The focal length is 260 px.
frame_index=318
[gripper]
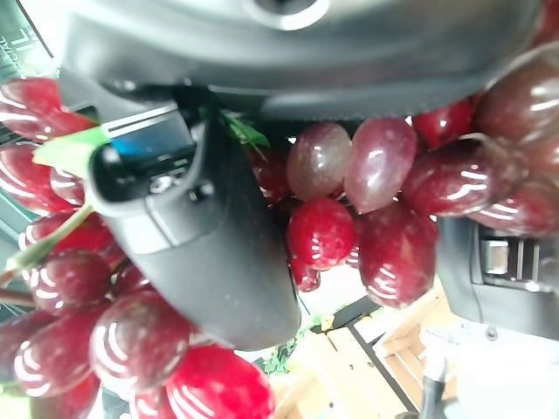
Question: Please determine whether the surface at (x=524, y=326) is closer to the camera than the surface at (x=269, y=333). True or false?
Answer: False.

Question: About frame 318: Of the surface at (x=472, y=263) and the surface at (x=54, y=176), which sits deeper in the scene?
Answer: The surface at (x=472, y=263).

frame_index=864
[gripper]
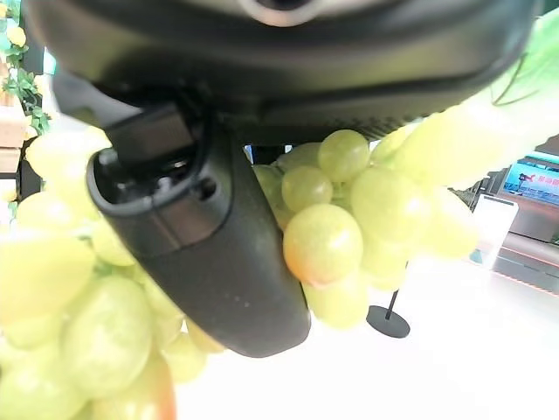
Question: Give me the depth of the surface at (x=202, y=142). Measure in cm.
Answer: 5.4 cm.

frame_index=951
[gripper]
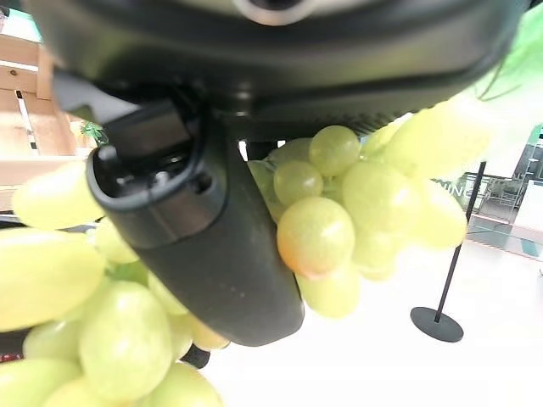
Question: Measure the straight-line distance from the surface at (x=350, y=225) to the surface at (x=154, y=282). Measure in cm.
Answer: 6.4 cm.

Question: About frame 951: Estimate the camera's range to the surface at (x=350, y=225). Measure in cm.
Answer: 7.4 cm.

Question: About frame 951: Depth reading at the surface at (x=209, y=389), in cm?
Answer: 9.3 cm.

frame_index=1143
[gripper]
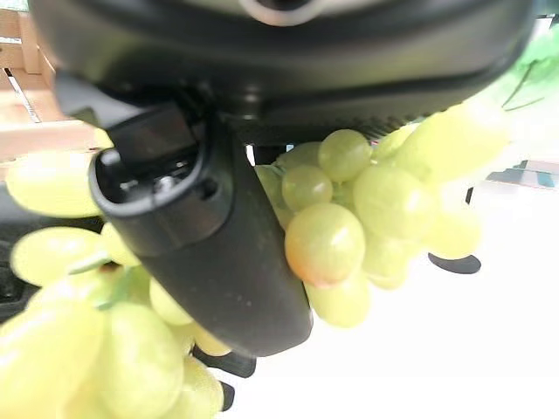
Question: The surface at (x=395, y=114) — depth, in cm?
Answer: 6.6 cm.

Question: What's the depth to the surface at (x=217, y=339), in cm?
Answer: 9.3 cm.

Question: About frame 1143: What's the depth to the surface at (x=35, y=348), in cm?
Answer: 6.6 cm.

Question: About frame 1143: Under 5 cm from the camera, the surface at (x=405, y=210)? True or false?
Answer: False.

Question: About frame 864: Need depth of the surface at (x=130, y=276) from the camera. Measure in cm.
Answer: 8.6 cm.

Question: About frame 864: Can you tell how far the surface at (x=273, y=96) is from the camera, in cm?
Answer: 5.2 cm.

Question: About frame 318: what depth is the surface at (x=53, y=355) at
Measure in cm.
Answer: 6.8 cm.

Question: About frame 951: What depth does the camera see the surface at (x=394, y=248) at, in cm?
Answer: 8.1 cm.

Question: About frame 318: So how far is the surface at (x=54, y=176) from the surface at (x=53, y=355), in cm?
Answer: 5.2 cm.

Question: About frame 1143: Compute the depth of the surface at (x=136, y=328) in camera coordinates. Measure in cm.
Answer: 8.2 cm.

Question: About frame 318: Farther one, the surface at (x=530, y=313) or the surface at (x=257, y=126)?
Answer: The surface at (x=530, y=313).

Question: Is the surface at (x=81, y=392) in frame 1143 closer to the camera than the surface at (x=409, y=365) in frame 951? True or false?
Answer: True.

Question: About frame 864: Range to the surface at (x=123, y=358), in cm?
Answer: 7.7 cm.

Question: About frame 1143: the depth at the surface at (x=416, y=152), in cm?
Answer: 7.9 cm.

